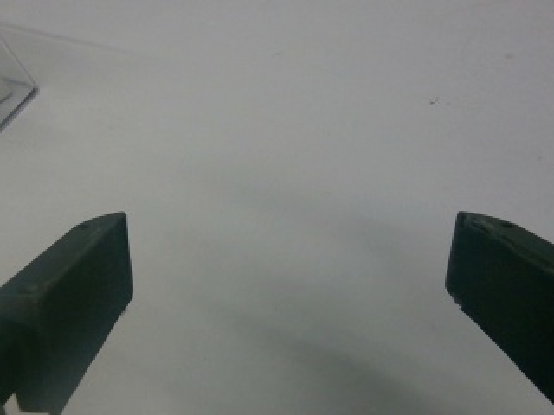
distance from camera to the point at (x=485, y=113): 184 millimetres
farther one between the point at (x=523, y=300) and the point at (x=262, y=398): the point at (x=262, y=398)
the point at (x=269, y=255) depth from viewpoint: 153 millimetres
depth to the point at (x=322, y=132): 185 millimetres
